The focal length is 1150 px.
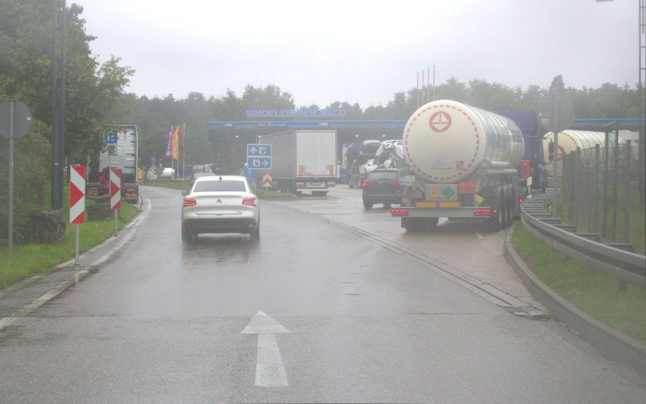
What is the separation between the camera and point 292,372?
8.96 meters

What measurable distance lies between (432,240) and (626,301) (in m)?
13.6

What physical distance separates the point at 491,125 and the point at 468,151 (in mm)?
858

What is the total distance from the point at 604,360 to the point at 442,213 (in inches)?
711

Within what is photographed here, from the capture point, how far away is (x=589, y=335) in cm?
1131

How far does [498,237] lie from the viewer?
2760 centimetres

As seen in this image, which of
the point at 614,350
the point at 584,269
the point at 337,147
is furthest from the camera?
the point at 337,147

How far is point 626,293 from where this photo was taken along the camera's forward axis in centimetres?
1292

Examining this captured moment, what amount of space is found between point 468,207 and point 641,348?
18320 millimetres

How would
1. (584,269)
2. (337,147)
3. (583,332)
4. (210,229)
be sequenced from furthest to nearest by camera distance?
1. (337,147)
2. (210,229)
3. (584,269)
4. (583,332)

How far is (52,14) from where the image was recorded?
41.6m

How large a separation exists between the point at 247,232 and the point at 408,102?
18.8 ft

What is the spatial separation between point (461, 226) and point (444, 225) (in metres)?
0.42

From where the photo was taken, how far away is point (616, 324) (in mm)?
10860

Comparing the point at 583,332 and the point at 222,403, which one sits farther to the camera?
the point at 583,332

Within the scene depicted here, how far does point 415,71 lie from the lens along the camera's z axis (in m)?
28.2

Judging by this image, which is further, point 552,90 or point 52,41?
point 52,41

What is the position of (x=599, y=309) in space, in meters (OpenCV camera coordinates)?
(2.86, 1.13, 11.85)

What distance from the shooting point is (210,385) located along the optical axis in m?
8.56

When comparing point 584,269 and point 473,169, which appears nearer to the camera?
point 584,269

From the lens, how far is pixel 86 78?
4188cm

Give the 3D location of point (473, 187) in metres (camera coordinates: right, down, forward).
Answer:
(3.68, -0.25, 27.76)

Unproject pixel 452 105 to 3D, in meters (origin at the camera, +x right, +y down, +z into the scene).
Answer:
(3.23, -2.24, 28.24)
